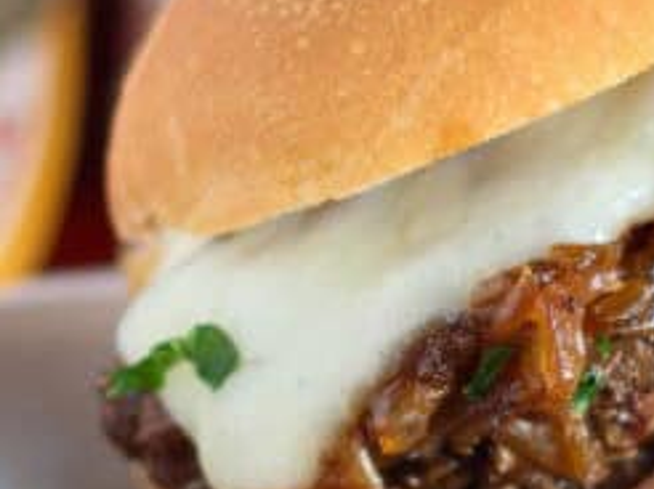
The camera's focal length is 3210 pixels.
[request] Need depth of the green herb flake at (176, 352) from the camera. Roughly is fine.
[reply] That's 0.27 meters.
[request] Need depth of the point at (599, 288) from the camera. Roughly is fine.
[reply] That's 0.26 meters.
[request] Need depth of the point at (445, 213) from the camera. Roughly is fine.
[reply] That's 0.26 meters.
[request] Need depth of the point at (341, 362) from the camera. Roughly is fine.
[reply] That's 0.26 meters.
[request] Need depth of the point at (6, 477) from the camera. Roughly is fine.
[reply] That's 0.33 meters.
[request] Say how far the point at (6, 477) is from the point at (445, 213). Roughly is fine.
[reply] Roughly 0.09 meters in a straight line.
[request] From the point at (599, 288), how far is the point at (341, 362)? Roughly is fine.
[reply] ~0.02 meters
